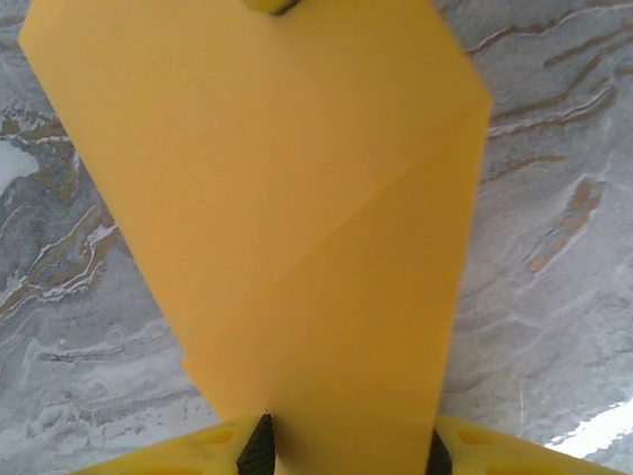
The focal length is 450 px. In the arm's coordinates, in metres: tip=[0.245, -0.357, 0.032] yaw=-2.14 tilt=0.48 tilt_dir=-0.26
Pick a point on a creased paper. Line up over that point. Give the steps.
Creased paper: pixel (299, 227)
Where the gripper would land: (345, 439)
Offset right in the picture ≈ -0.010 m
Offset up in the picture ≈ 0.046 m
Picture right, in the arm's axes = (cos(yaw), sin(yaw)) = (cos(-2.14), sin(-2.14)) = (-0.539, -0.842)
Picture up, in the arm's axes = (-sin(yaw), cos(yaw)) = (0.842, -0.539)
Move = offset right × picture right + offset up × picture up = -0.010 × (-0.539, -0.842) + 0.046 × (0.842, -0.539) = (0.044, -0.016) m
New position = tip + move = (0.245, -0.357) + (0.044, -0.016) = (0.289, -0.373) m
Length of the move = √(0.044² + (-0.016)²) = 0.047 m
Already lined up (within 0.02 m)? 0.047 ≥ 0.02, so no
